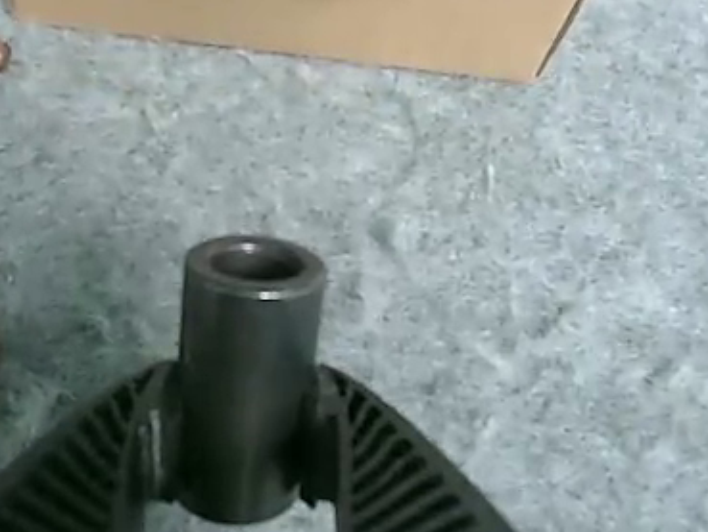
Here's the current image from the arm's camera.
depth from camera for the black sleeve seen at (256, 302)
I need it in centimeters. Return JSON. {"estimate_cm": 11.2}
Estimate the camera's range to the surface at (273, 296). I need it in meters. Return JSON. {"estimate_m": 0.113}
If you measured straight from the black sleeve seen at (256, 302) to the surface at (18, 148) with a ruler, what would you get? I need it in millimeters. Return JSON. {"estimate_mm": 129}
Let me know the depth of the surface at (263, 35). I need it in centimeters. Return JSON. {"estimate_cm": 24.0}
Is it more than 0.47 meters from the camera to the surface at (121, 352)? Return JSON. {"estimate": false}
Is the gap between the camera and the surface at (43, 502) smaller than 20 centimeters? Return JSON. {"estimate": true}
